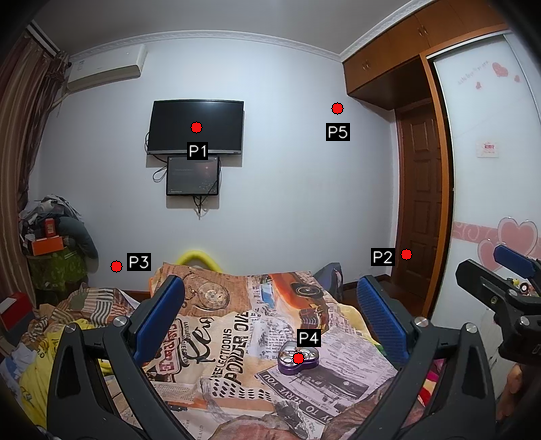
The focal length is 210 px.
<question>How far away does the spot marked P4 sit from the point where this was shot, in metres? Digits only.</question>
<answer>0.41</answer>
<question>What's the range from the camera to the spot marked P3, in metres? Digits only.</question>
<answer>1.32</answer>
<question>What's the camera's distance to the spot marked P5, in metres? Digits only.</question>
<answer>1.74</answer>
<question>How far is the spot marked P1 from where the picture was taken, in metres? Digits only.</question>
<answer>1.35</answer>
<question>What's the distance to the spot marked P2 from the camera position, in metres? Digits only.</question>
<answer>1.86</answer>
